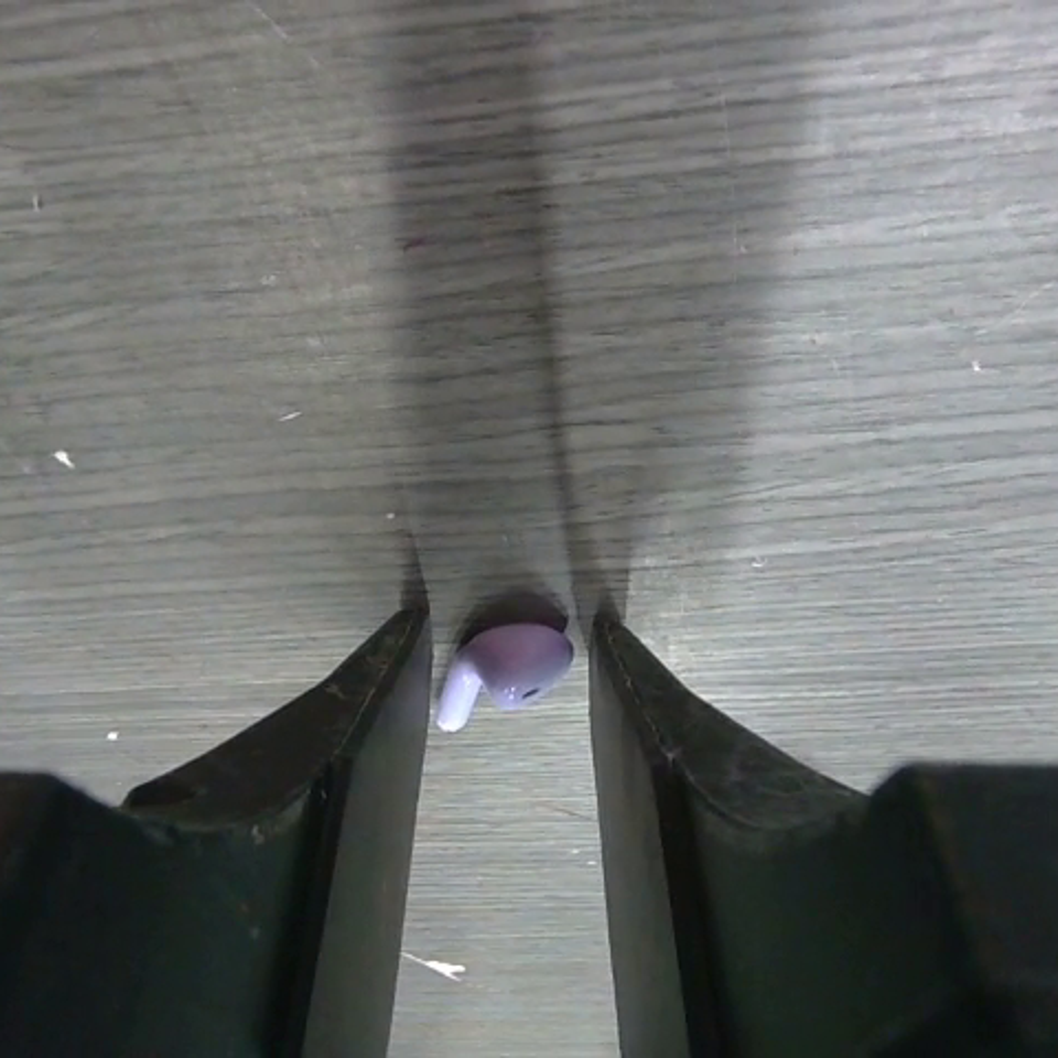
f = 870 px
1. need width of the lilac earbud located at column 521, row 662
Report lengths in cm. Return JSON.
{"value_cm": 1.4}
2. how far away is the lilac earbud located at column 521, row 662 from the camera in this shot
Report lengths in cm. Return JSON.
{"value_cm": 14.5}
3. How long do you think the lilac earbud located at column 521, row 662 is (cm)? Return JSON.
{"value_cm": 2.5}
